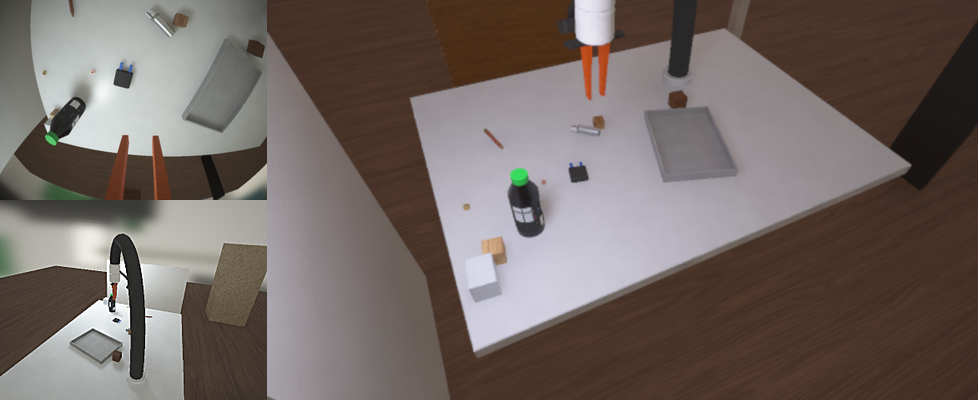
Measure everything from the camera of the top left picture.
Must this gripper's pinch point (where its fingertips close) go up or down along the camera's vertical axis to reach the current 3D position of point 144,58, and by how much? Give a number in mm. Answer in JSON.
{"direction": "up", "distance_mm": 130}

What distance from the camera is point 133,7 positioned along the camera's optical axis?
0.211m

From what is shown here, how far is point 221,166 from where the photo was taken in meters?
1.771

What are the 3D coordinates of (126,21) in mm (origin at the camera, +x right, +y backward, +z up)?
(-16, -228, 168)

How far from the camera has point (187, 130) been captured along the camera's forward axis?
0.355 meters

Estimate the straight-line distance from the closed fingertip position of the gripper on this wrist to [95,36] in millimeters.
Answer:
244

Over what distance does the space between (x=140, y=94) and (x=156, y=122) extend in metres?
0.098

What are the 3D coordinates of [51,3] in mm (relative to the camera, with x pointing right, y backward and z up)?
(-223, -203, 253)

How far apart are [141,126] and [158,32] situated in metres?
0.257

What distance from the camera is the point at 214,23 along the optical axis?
20.2cm

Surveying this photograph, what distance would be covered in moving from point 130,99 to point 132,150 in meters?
0.211

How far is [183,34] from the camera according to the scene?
229 millimetres

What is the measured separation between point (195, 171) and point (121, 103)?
2.366 meters

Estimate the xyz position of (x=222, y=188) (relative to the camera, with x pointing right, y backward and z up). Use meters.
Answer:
(1.061, -0.949, -1.103)

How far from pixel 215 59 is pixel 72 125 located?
1.240 feet

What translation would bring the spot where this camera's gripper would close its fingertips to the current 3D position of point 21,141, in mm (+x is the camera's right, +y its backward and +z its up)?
(-555, -285, -159)

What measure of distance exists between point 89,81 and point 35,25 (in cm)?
24.9

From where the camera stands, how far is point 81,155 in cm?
183.1

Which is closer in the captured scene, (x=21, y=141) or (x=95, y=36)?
(x=95, y=36)

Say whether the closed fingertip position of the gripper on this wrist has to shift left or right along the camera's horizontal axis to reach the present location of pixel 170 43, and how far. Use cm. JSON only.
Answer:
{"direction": "right", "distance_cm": 7.3}

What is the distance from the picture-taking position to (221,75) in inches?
10.11

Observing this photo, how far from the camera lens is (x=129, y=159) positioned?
1.719 meters

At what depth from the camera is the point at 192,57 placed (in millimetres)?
251
